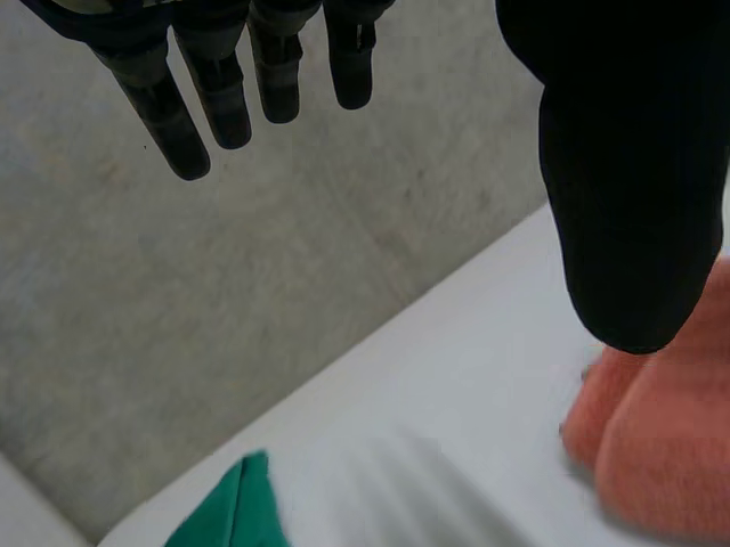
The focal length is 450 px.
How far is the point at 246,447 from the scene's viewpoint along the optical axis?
1.962 feet

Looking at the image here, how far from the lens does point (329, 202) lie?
2.238ft

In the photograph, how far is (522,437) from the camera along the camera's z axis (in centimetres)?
32.1

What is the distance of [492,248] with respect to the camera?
2.418ft

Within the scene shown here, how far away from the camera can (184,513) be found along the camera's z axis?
0.535m

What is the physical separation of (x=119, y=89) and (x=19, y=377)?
405 mm

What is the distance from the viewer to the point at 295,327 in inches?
26.83

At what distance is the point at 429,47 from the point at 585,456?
2.133ft

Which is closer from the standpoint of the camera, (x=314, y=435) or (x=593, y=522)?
(x=593, y=522)

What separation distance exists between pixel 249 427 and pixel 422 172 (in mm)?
476

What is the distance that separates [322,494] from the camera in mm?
400

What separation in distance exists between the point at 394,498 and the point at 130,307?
1.512ft

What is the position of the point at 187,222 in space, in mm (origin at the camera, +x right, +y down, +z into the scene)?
(-251, -77, 629)

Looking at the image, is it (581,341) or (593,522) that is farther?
(581,341)

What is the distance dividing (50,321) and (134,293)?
108mm

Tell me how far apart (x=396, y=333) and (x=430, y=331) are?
0.251 ft

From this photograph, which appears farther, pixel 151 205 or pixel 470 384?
pixel 151 205

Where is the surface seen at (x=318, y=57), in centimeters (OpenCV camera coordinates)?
(-7.0, -32.8, 66.4)

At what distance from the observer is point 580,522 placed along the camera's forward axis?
0.241 meters

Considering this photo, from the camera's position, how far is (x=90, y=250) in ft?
1.964

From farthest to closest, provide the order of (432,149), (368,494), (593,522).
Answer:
1. (432,149)
2. (368,494)
3. (593,522)

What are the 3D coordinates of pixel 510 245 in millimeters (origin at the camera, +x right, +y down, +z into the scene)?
(226, -50, 700)

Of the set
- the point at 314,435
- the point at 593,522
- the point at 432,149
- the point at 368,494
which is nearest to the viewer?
the point at 593,522
